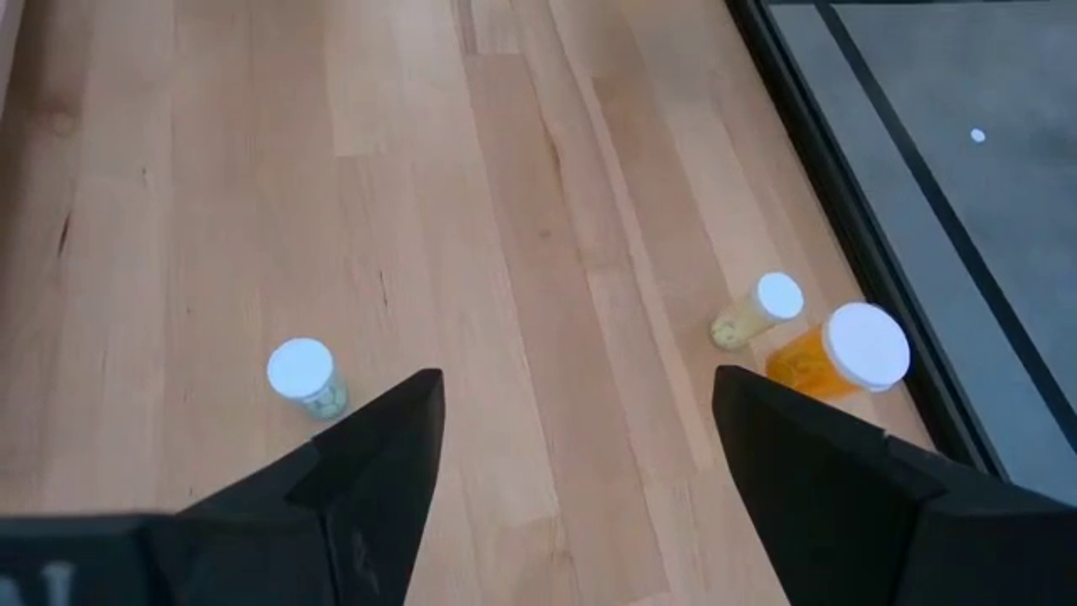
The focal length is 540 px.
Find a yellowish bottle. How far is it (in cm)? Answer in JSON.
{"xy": [771, 303], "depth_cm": 28.7}
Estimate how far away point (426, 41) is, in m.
0.397
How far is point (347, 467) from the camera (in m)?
0.065
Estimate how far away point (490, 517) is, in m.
0.279
